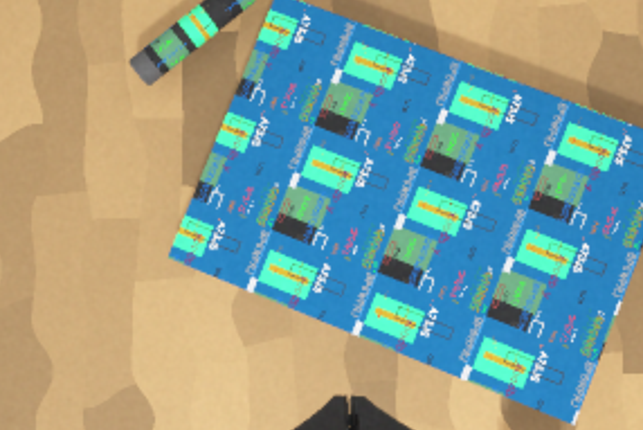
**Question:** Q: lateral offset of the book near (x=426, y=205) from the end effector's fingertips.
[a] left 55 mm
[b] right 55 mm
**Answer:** [b]

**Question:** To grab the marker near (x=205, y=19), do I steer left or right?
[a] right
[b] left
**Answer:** [b]

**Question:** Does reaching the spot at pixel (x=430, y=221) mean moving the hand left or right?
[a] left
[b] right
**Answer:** [b]

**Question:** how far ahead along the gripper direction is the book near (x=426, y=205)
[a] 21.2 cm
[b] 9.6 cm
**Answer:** [a]

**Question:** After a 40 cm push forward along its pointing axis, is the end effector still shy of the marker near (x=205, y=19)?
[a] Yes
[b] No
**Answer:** [b]

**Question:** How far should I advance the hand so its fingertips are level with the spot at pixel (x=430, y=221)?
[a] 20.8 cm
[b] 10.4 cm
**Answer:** [a]

